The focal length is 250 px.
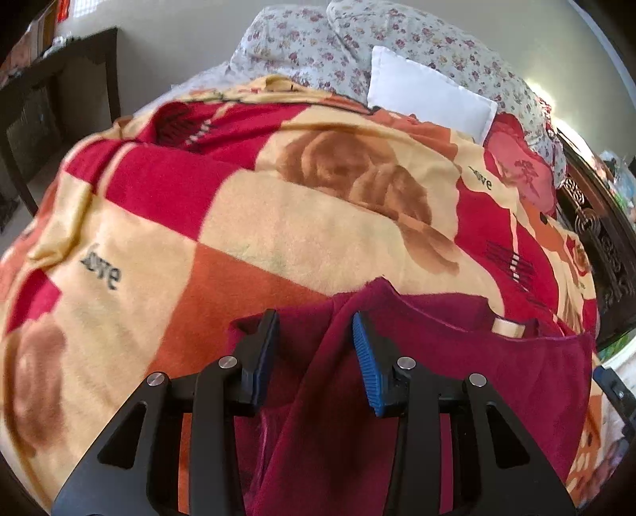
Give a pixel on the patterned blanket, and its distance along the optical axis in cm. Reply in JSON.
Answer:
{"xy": [278, 222], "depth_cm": 15.7}

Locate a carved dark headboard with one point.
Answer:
(604, 237)

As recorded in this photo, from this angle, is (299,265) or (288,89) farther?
(288,89)

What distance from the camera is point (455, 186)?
29.3cm

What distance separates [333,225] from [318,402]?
111 mm

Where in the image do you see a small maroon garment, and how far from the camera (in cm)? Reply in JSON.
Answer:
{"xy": [477, 354], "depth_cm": 12.9}

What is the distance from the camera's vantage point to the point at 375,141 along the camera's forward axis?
24.5 cm

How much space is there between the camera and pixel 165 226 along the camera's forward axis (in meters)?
0.15

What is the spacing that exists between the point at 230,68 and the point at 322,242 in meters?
0.76

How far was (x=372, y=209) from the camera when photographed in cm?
20.9

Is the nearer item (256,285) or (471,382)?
(471,382)

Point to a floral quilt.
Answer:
(318, 43)

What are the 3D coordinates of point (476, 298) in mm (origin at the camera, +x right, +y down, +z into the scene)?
(120, 29, 151)

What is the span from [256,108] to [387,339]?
31.4 cm

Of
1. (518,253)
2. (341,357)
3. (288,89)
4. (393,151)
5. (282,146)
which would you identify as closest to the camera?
(341,357)

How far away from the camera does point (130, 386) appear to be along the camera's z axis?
10.4cm

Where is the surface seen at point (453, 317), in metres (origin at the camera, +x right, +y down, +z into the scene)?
(0.094, 0.039, 0.143)

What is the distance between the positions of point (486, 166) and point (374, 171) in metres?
0.29

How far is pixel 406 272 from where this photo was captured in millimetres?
163

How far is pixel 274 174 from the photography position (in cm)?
21.1

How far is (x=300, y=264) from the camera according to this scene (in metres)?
0.15

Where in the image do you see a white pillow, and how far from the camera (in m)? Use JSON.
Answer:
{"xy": [429, 99], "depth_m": 0.481}
